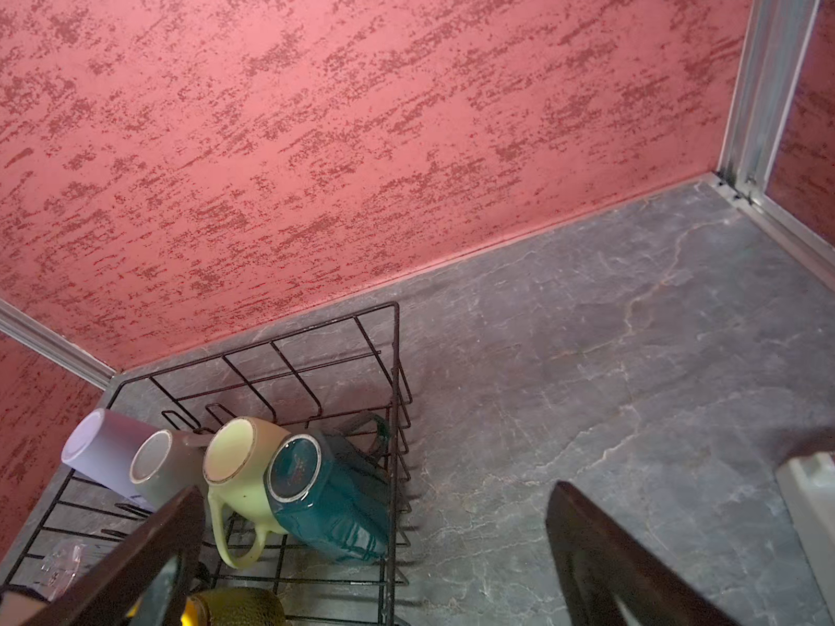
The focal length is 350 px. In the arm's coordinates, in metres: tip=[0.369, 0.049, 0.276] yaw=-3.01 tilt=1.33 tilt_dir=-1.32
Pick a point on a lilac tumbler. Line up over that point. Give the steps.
Lilac tumbler: at (104, 450)
Spot straight below the gripper: below the image
Gap right in the image: about -0.387 m
Gap up in the image: about 0.150 m
Image right, in the arm's axes = (cos(yaw), sin(yaw)) = (cos(-3.01), sin(-3.01)) = (-0.991, -0.131)
Image up, in the arm's axes = (-sin(yaw), cos(yaw)) = (0.131, -0.991)
Move = gap right * image right + gap up * image up = -0.387 * (-0.991, -0.131) + 0.150 * (0.131, -0.991) = (0.403, -0.098) m
New position = tip + move = (0.369, 0.049) + (0.403, -0.098) = (0.772, -0.049) m
Distance to move = sqrt(0.403^2 + (-0.098)^2) = 0.415 m
Already lined up (within 0.02 m)? 0.415 >= 0.02, so no
